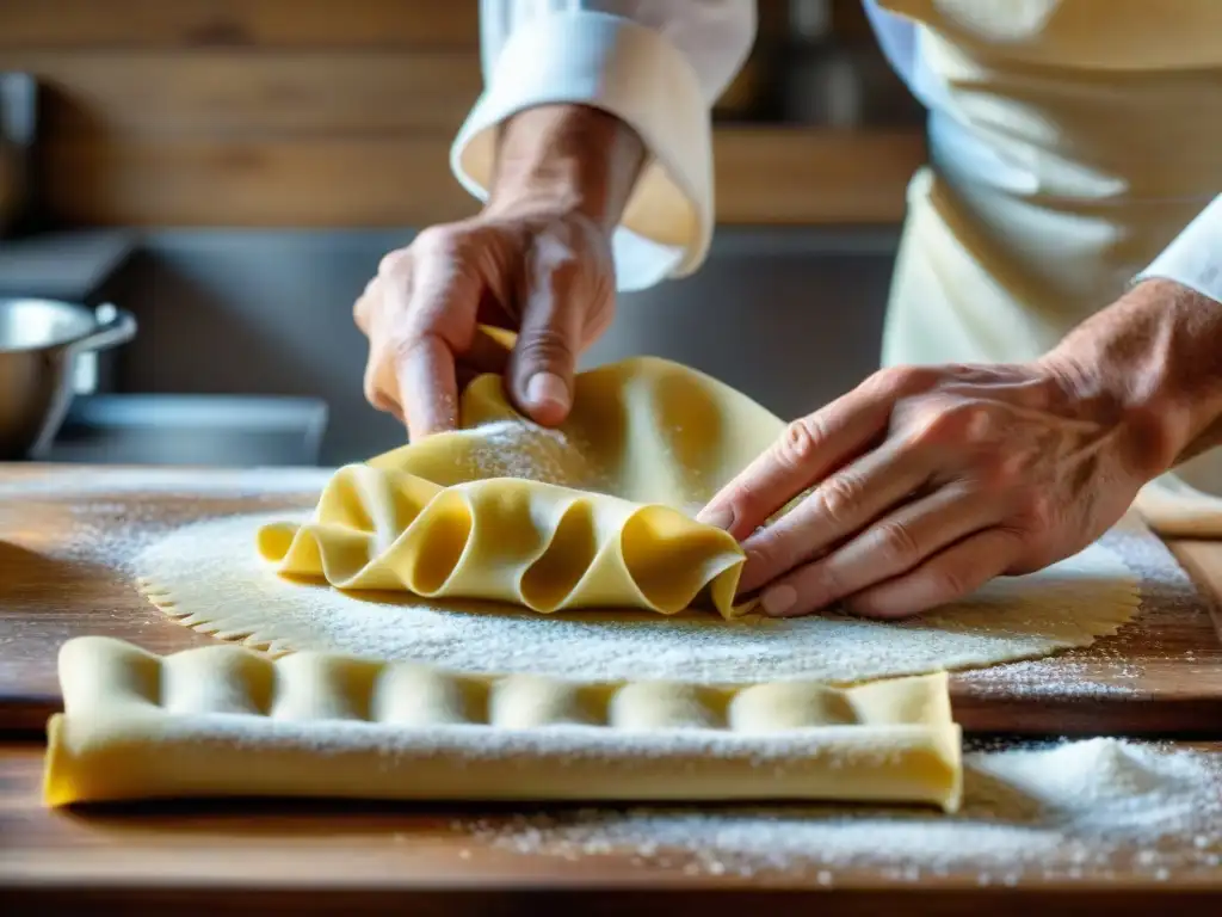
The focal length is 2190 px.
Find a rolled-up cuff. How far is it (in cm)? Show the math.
Pixel: (635, 100)
Edge pixels: (518, 30), (709, 240)
Size in the image = sqrt((709 - 518)**2 + (240 - 30)**2) = 284 px
Real size ~ 14.3 cm
Depth = focal length * real size / size in the image = 2190 * 14.3 / 284 = 110.3 cm
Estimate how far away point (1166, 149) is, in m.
1.085
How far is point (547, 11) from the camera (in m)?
1.120
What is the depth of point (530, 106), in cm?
107.4
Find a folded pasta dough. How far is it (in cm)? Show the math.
Pixel: (485, 732)
Edge pixels: (51, 718), (954, 748)
Size in the image = sqrt((954 - 51)**2 + (748 - 718)**2) = 903 px
Real size ~ 27.1 cm
Depth = focal length * real size / size in the image = 2190 * 27.1 / 903 = 65.7 cm
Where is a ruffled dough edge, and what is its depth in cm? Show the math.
Pixel: (507, 546)
Edge pixels: (265, 527), (742, 564)
Size in the image = sqrt((742 - 265)**2 + (564 - 527)**2) = 478 px
Real size ~ 17.5 cm
Depth = focal length * real size / size in the image = 2190 * 17.5 / 478 = 80.2 cm
